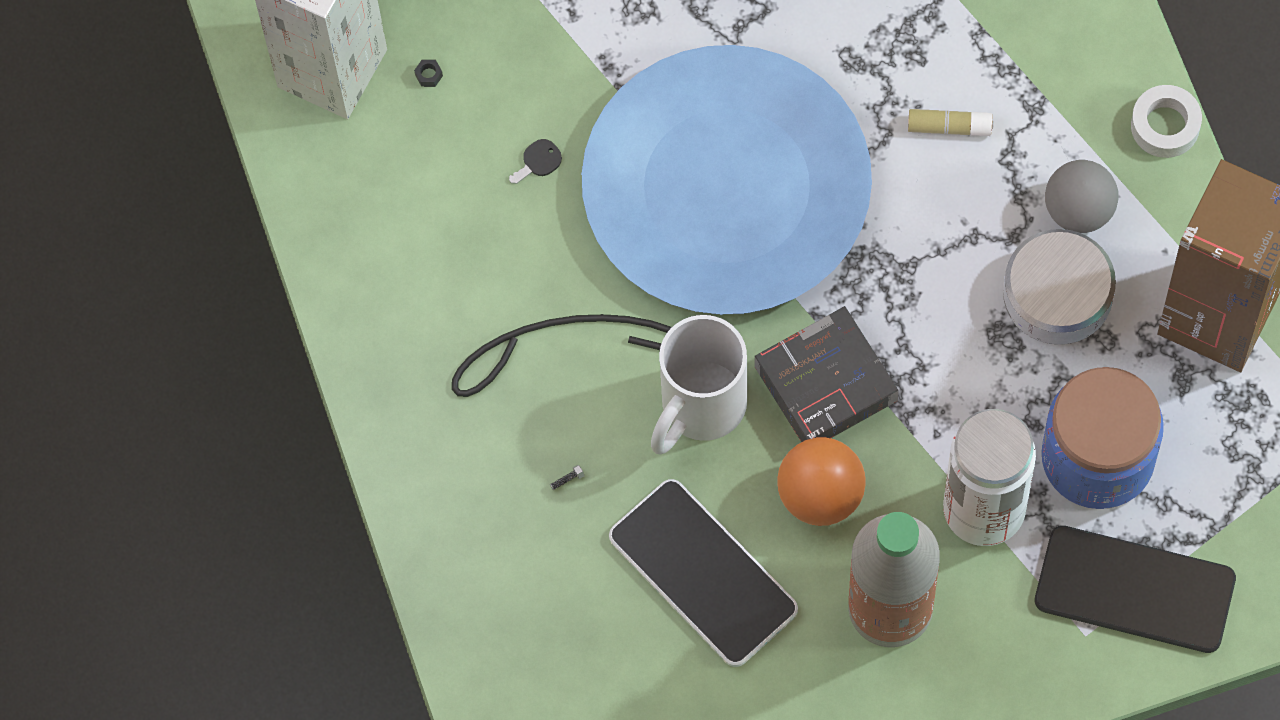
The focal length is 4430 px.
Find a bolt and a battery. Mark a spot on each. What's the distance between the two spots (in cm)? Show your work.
Bolt: at (568, 477), depth ≈ 338.3 cm
Battery: at (950, 122), depth ≈ 346.2 cm
Offset across the image ≈ 40.5 cm
Depth offset = 346.2 − 338.3 = 7.9 cm
Distance = √(offset across the image² + depth offset²) = √(40.5² + 7.9²) = 41.3 cm
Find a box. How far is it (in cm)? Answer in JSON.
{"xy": [1226, 268], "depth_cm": 323.3}
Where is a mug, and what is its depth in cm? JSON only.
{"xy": [700, 381], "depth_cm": 341.0}
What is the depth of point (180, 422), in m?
4.117
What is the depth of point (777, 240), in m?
3.447
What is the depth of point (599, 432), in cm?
340.2
